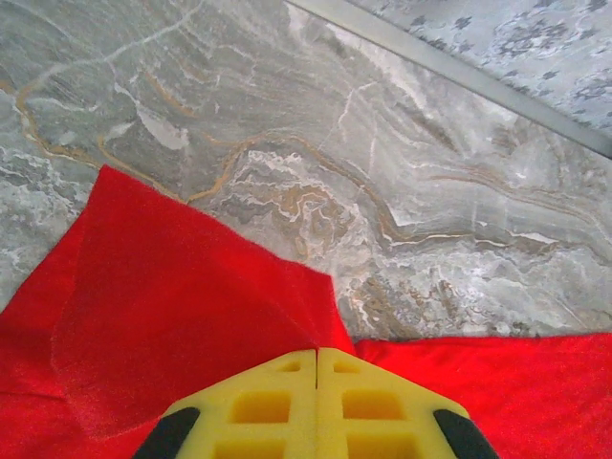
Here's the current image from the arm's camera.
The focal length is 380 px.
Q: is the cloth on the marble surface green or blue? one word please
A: red
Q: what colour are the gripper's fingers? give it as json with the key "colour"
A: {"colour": "yellow"}
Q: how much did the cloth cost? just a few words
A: can't tell from a photo
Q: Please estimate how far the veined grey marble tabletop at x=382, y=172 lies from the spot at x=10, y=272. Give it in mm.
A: 211 mm
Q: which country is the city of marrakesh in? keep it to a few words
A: it's in morocco
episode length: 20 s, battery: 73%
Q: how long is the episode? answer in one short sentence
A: the episode is 20 seconds long.
